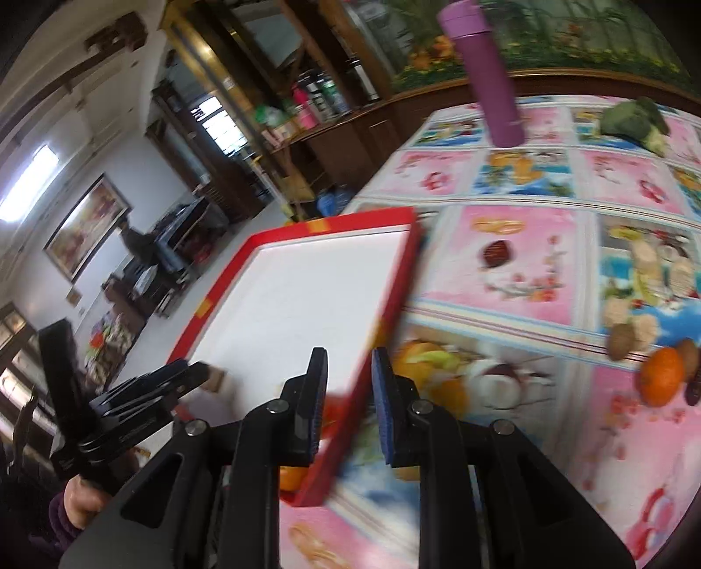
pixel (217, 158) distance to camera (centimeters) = 309
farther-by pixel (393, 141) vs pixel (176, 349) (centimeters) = 103
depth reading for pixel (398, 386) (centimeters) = 9
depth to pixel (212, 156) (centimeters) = 303
